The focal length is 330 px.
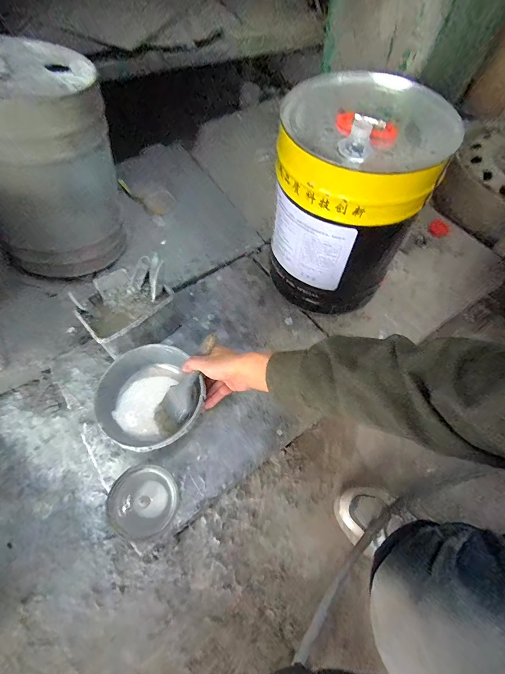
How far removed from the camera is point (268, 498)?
1.917 feet

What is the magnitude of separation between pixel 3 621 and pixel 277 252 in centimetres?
73.6

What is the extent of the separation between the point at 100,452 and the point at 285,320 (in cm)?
42.3

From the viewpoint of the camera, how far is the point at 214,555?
0.540 m

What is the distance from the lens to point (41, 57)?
0.553 meters

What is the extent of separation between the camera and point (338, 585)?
0.520 metres

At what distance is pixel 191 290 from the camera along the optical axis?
2.386ft

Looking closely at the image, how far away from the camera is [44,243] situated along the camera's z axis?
2.158ft

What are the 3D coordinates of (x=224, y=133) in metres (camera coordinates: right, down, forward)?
(-0.085, -0.623, 0.998)

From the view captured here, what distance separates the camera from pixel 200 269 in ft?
2.539

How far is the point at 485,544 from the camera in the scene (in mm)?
215

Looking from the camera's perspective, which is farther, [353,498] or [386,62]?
[386,62]

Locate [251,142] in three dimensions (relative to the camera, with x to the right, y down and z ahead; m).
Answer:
(-0.003, -0.598, 1.002)

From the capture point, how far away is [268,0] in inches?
41.96

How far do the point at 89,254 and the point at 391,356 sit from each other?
0.662 meters

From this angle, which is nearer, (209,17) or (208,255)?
(208,255)

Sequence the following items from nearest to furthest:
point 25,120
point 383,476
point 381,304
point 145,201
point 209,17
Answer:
point 25,120
point 383,476
point 381,304
point 145,201
point 209,17

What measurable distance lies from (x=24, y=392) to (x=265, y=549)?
555 millimetres

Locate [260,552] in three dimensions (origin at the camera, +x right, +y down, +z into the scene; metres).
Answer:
(0.013, 0.362, 0.547)

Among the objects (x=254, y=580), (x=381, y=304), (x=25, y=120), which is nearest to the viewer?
(x=25, y=120)

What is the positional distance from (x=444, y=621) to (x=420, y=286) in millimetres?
687

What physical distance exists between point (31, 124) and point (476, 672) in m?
0.716
